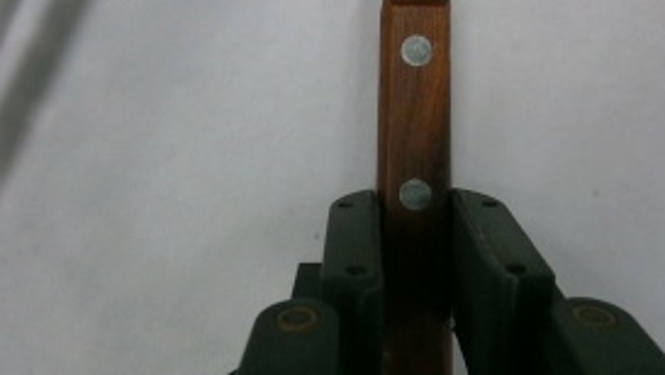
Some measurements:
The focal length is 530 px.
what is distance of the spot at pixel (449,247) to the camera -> 88 mm
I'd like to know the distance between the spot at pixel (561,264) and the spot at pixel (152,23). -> 100 mm
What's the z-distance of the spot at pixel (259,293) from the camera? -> 114 mm
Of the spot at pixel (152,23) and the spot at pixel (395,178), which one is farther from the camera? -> The spot at pixel (152,23)
